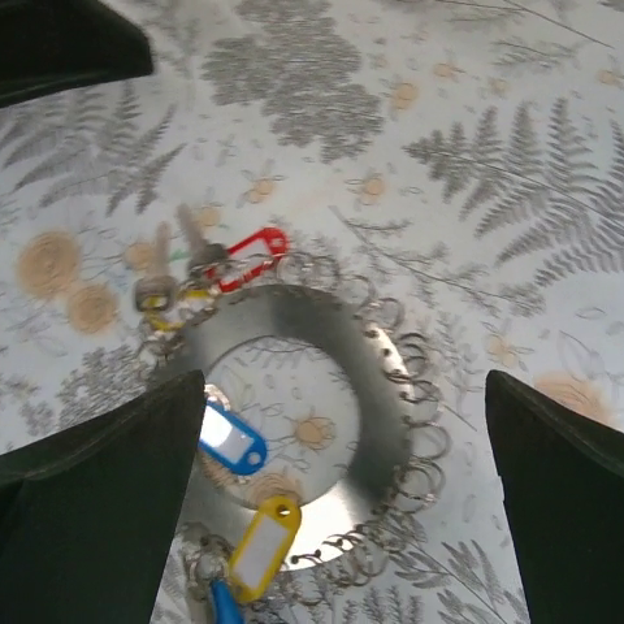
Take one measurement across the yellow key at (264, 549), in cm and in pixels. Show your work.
True span ≈ 2.2 cm
Edges: (243, 538), (282, 560)
Span in pixels = sqrt((282 - 243)^2 + (560 - 538)^2) = 45 px
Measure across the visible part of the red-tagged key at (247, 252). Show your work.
True span ≈ 2.1 cm
Edges: (240, 242), (260, 273)
Span in pixels = sqrt((260 - 240)^2 + (273 - 242)^2) = 37 px
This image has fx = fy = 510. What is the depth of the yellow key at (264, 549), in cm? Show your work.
Depth = focal length * true span / span in pixels = 510 * 2.2 / 45 = 24.9 cm
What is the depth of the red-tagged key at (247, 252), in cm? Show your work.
Depth = focal length * true span / span in pixels = 510 * 2.1 / 37 = 28.9 cm
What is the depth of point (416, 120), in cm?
28.2
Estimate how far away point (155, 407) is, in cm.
11.3
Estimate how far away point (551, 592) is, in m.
0.10
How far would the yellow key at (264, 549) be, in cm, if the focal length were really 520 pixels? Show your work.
Depth = focal length * true span / span in pixels = 520 * 2.2 / 45 = 25.4 cm
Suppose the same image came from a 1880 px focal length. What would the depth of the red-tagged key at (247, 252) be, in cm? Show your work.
Depth = focal length * true span / span in pixels = 1880 * 2.1 / 37 = 106.7 cm
